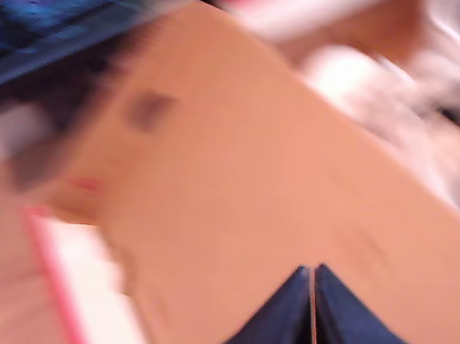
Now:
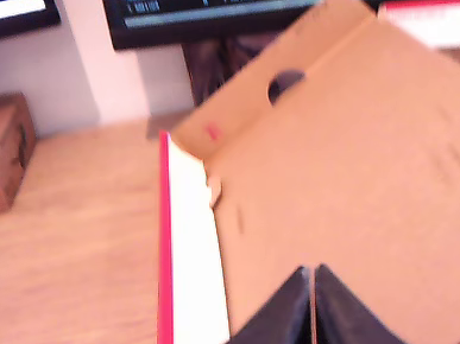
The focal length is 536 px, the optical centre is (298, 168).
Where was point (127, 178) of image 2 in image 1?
[14, 261]
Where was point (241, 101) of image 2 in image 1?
[113, 151]
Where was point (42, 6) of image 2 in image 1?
out of view
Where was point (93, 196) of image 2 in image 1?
out of view
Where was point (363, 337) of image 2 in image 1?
on the gripper
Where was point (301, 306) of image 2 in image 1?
on the gripper
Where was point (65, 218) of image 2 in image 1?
out of view
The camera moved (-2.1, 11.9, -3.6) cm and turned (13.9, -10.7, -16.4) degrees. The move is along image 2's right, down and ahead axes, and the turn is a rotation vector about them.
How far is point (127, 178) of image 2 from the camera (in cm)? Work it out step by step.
Match in image 1: (14, 261)
Lens distortion: small
Without the rotation = (14, 261) rotated by (-13.9, 10.7, 16.4) degrees = (88, 318)
Shift in y = 318 - 178 = 140 px
Pixels from centre = 318 - 168 = 150 px
Depth = (focal length × move down - pixels from centre × move ahead) / shift = (536 × 11.9 - 150 × (-3.6)) / 140 = (6378.4 - (-540)) / 140 = 6918.4 / 140 = 49.4 cm
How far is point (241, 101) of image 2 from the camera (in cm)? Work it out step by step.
Match in image 1: (113, 151)
Lens distortion: small
Without the rotation = (113, 151) rotated by (-13.9, 10.7, 16.4) degrees = (211, 243)
Shift in y = 243 - 101 = 142 px
Pixels from centre = 243 - 168 = 75 px
Depth = (focal length × move down - pixels from centre × move ahead) / shift = (536 × 11.9 - 75 × (-3.6)) / 142 = (6378.4 - (-270)) / 142 = 6648.4 / 142 = 46.8 cm
